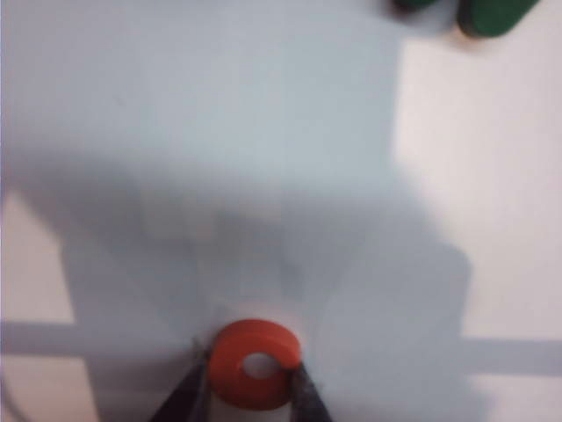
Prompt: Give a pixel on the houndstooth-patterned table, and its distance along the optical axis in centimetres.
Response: Can't see any houndstooth-patterned table.

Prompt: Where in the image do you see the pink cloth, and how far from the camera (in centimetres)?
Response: Pink cloth not visible.

Prompt: Tell me the distance from the camera to the point at (371,173).
Response: Around 7.9cm.

Prompt: Point to a white table, then give the depth in centimetres.
Response: (492,219), 8.2cm

